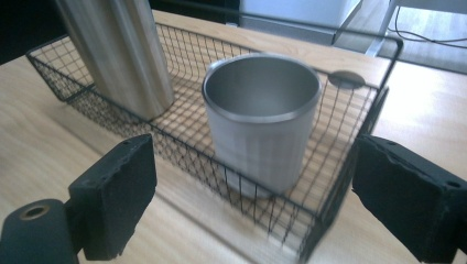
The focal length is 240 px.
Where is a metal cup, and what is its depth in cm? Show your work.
Location: (261, 87)
Endpoints: (240, 172), (270, 54)
Size in pixels = sqrt((270 - 240)^2 + (172 - 54)^2) = 122 px
True size: about 10.3 cm
Depth = focal length * true size / size in pixels = 240 * 10.3 / 122 = 20.3 cm
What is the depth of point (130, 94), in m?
0.276
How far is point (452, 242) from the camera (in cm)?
6.2
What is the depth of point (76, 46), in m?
0.240
